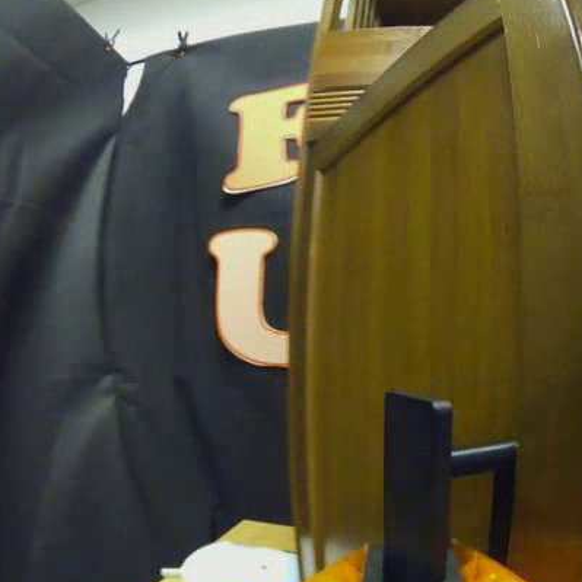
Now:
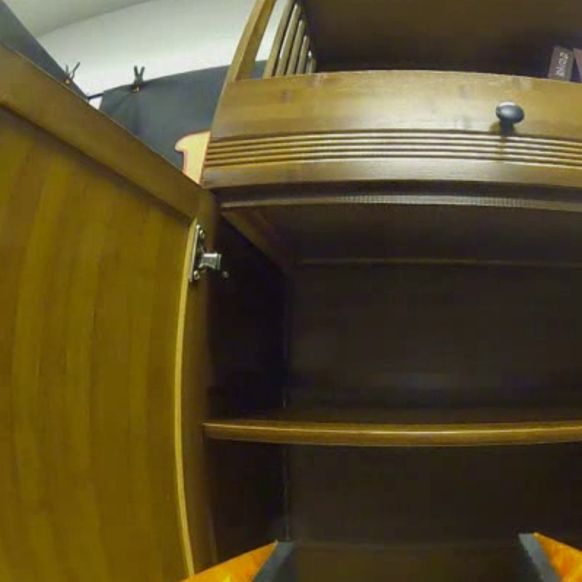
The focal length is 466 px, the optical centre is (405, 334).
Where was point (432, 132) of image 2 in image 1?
hidden
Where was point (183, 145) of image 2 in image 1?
[237, 106]
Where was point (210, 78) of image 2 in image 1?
[259, 40]
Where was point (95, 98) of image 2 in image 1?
[138, 64]
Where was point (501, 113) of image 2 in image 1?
out of view
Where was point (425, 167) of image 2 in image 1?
hidden
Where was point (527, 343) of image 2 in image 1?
out of view
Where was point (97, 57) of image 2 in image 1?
[134, 26]
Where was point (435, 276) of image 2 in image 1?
hidden
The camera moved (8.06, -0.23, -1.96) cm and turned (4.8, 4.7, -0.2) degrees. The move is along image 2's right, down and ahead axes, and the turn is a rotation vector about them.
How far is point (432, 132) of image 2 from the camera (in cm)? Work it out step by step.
In image 1: hidden, so can't triangulate
Depth by eye ≈ 41.2 cm
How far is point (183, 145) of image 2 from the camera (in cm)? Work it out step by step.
In image 1: (237, 106)
Lens distortion: too large to triangulate
Depth by eye ≈ 106.4 cm
